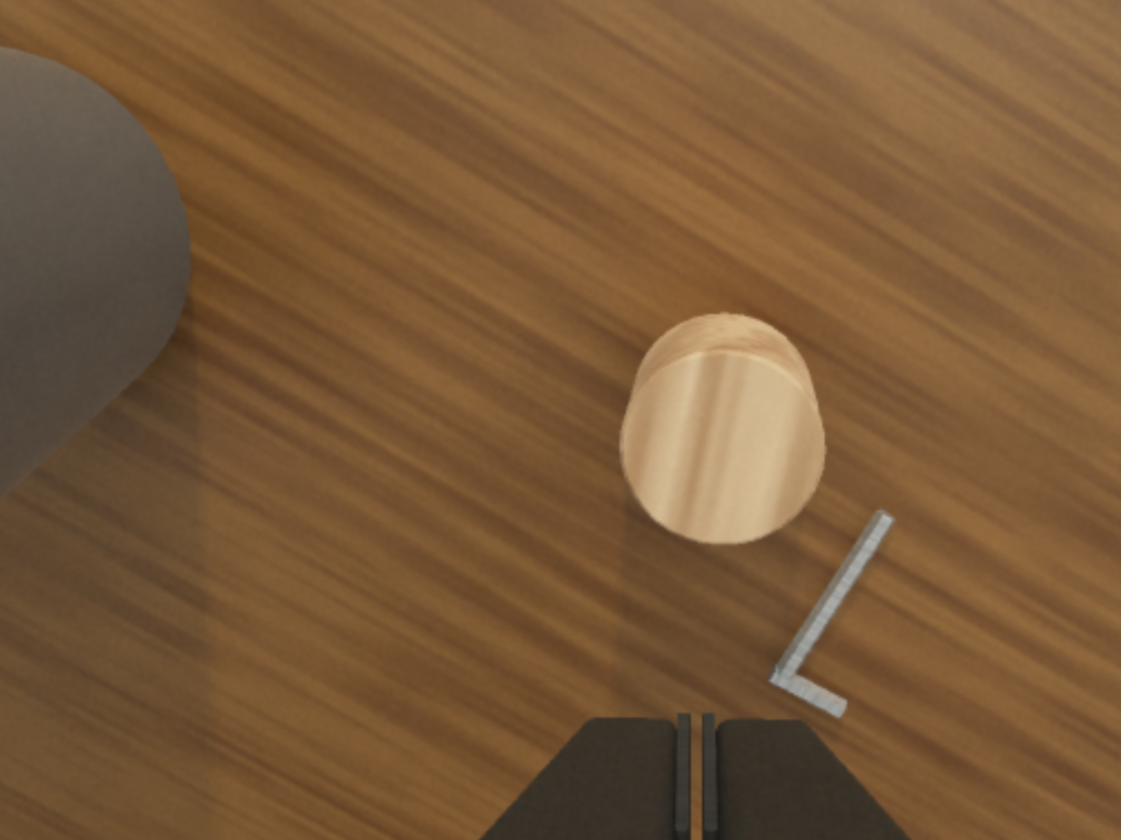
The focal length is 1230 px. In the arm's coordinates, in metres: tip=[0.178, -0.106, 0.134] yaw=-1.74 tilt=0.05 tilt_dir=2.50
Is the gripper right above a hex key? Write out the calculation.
Hex key: pixel (823, 618)
Spot straight below the gripper: (710, 461)
Offset right in the picture ≈ 0.018 m
Offset up in the picture ≈ -0.033 m
Picture right, in the arm's axes = (cos(yaw), sin(yaw)) = (cos(-1.74), sin(-1.74)) = (-0.168, -0.986)
Picture up, in the arm's axes = (-sin(yaw), cos(yaw)) = (0.986, -0.168)
Move = offset right * picture right + offset up * picture up = 0.018 * (-0.168, -0.986) + (-0.033) * (0.986, -0.168) = (-0.036, -0.012) m
Target = tip + move = (0.178, -0.106) + (-0.036, -0.012) = (0.142, -0.118) m
Length of the move = sqrt((-0.036)^2 + (-0.012)^2) = 0.038 m
Lined up (within 0.02 m)? 0.038 >= 0.02, so no
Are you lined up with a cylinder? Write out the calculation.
Cylinder: pixel (723, 431)
Spot straight below the gripper: (710, 461)
Offset right in the picture ≈ 0.002 m
Offset up in the picture ≈ 0.004 m
Picture right, in the arm's axes = (cos(yaw), sin(yaw)) = (cos(-1.74), sin(-1.74)) = (-0.168, -0.986)
Picture up, in the arm's axes = (-sin(yaw), cos(yaw)) = (0.986, -0.168)
Move = offset right * picture right + offset up * picture up = 0.002 * (-0.168, -0.986) + 0.004 * (0.986, -0.168) = (0.004, -0.003) m
Target = tip + move = (0.178, -0.106) + (0.004, -0.003) = (0.182, -0.109) m
Length of the move = sqrt(0.004^2 + (-0.003)^2) = 0.005 m
Lined up (within 0.02 m)? 0.005 < 0.02, so yes
